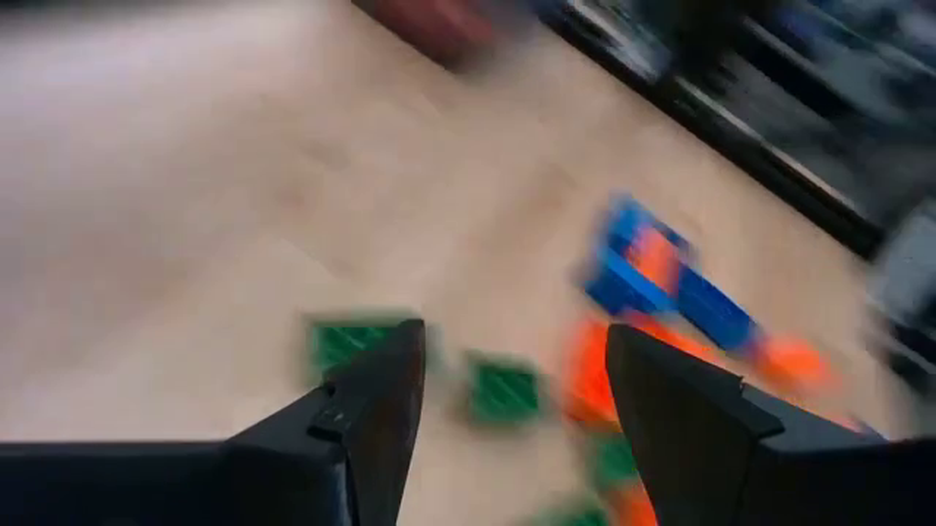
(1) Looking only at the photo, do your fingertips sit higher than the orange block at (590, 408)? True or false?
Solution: True.
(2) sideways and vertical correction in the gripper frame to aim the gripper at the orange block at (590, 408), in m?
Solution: It's 0.060 m to the right and 0.120 m down.
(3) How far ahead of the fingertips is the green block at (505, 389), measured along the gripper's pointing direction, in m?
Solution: The green block at (505, 389) is 0.132 m ahead.
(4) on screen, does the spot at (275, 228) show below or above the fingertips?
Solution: In the shot, the spot at (275, 228) is above the fingertips.
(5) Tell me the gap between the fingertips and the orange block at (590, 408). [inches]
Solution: The orange block at (590, 408) is 7.7 in away.
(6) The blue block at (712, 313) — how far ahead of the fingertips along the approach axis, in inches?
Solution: Estimated 10.0 in.
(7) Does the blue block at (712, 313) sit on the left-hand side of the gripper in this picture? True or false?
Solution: False
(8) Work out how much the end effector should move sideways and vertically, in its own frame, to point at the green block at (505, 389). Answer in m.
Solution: To line the gripper up with the green block at (505, 389) in its own frame, it should move 0.008 m to the right and 0.100 m down.
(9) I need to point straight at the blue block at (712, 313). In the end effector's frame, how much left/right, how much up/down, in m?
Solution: The alignment correction needed for the blue block at (712, 313) in the gripper's frame is 0.185 m to the right and 0.110 m down.
